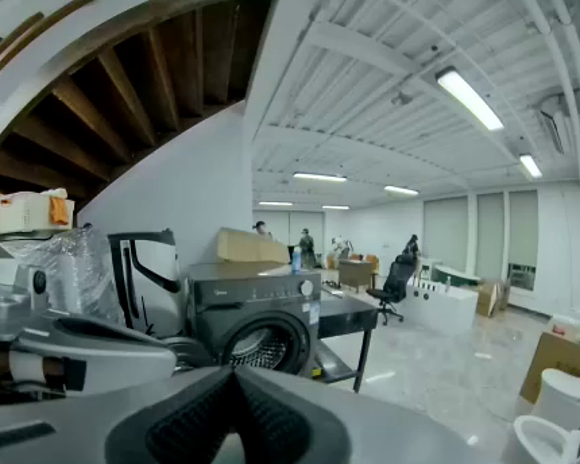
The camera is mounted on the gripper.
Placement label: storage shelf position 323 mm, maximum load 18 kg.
How far back from the lens is the spot at [224, 340]? Tell me briefly. 70 cm.
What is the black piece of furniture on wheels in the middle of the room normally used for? Sitting at a desk
The spot at [254, 259] and the machine seen at [254, 310]: which is further from the camera? Tell me briefly. Looks like the spot at [254, 259].
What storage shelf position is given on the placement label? The storage shelf position given on the label is 323 mm.
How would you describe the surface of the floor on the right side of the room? The floor is pale and glossy, with visible reflections of light.
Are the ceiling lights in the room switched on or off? The ceiling lights are switched on.
Tell me the distance between the camera and the spot at [378, 111]. Answer in a sentence. I'd estimate 243 cm.
